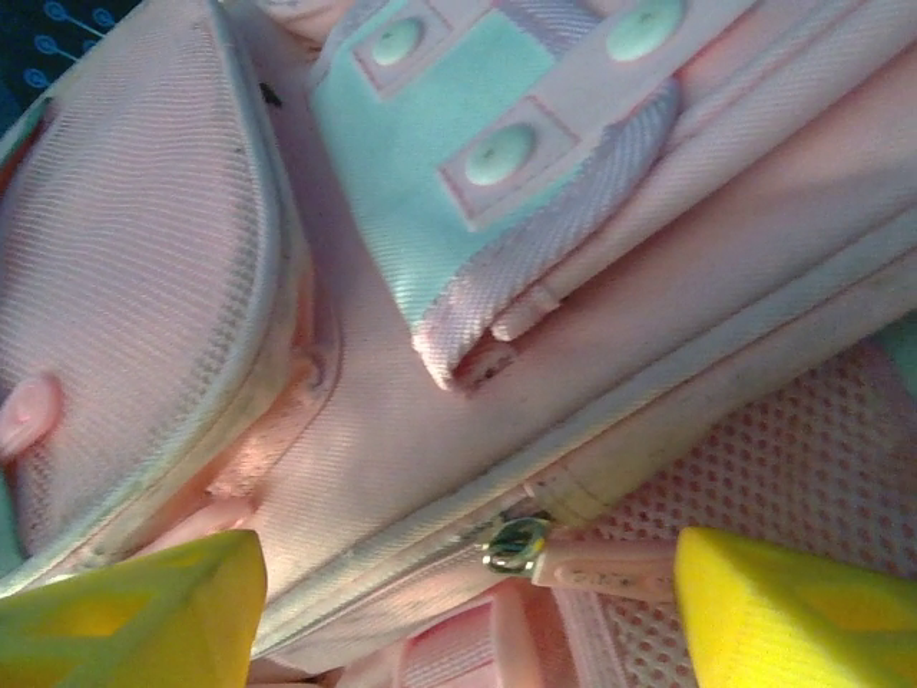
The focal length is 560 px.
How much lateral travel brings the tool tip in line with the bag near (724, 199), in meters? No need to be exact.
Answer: Looks like 0.04 m right.
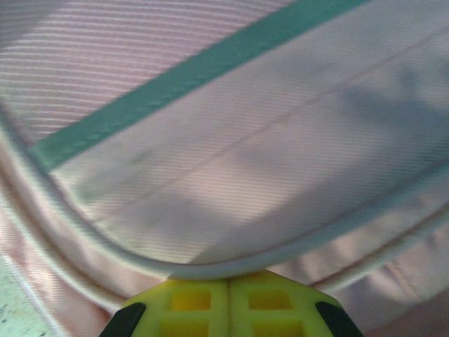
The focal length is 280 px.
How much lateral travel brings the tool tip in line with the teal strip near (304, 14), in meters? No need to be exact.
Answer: Looks like 0.02 m right.
